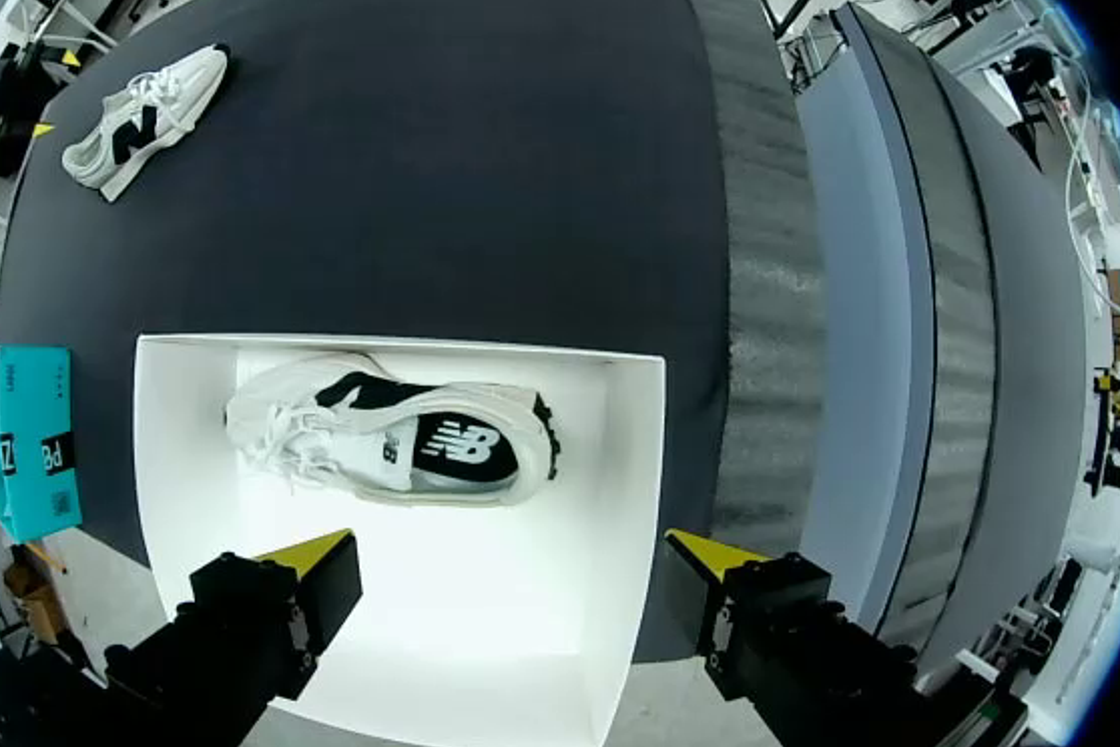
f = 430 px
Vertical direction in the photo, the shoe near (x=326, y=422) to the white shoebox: down.
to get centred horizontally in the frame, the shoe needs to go right.
